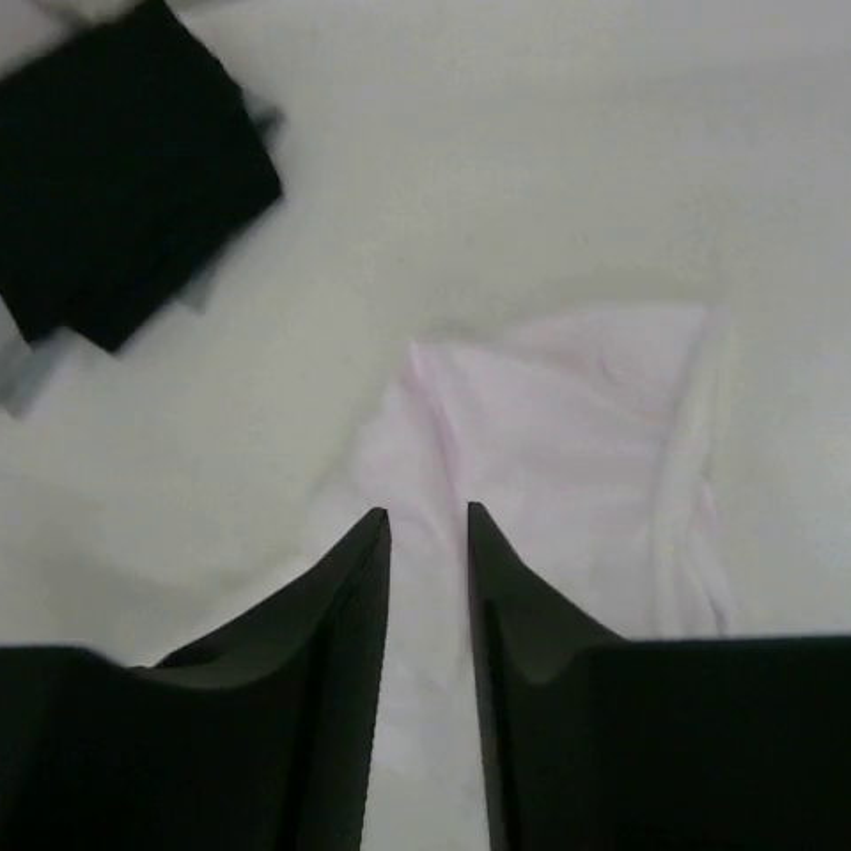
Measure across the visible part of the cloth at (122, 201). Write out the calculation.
Real span ≈ 16.9 cm
Endpoints: (40, 58), (175, 291)
Apparent span = √((175 - 40)² + (291 - 58)²) = 269 px
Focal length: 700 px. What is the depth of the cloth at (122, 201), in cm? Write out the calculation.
Distance from the camera = focal length · real span / apparent span = 700 · 16.9 / 269 = 44.0 cm
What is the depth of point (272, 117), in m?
0.463
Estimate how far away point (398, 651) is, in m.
0.351
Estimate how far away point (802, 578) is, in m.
0.269
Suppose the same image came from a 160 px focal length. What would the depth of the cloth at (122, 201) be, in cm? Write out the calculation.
Distance from the camera = focal length · real span / apparent span = 160 · 16.9 / 269 = 10.1 cm
